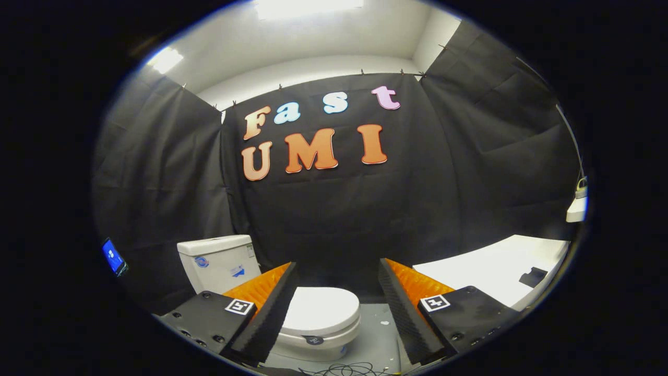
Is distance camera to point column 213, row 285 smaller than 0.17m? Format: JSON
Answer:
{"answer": false}
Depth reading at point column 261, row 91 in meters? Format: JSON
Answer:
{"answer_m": 1.371}
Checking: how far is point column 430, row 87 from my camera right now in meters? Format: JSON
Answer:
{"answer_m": 1.041}
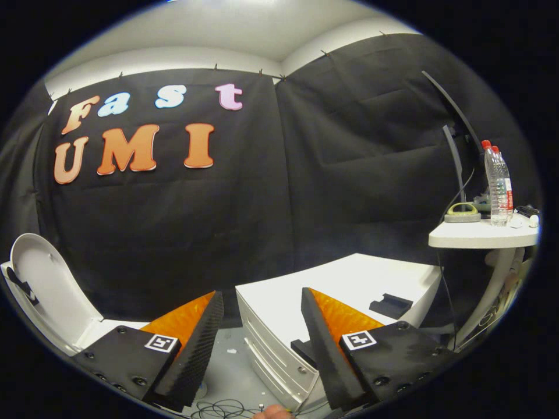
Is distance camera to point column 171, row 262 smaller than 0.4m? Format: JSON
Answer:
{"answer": false}
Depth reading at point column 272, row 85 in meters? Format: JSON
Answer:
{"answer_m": 1.274}
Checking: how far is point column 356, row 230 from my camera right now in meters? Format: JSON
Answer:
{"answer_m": 0.948}
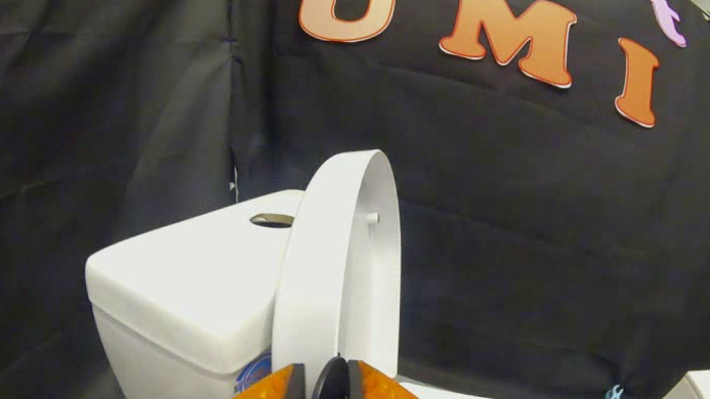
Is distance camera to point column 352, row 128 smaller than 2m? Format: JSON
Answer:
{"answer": true}
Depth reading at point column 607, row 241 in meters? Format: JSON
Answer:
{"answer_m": 0.832}
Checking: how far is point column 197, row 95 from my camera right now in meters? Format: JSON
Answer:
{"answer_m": 0.948}
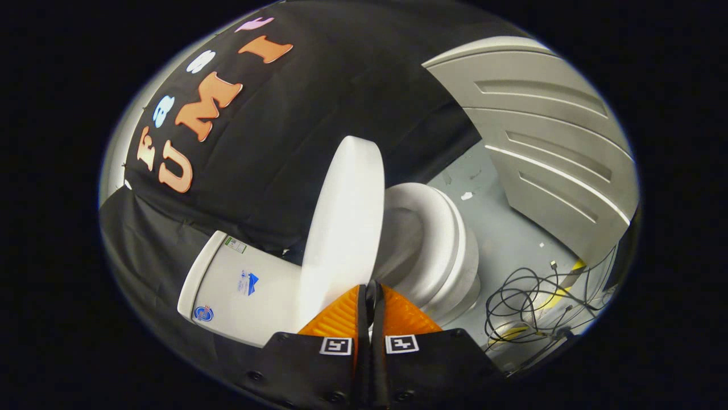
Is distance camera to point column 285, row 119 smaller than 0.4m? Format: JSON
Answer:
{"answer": false}
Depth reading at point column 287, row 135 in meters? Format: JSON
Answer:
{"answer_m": 0.767}
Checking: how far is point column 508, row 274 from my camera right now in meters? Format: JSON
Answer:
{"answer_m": 0.371}
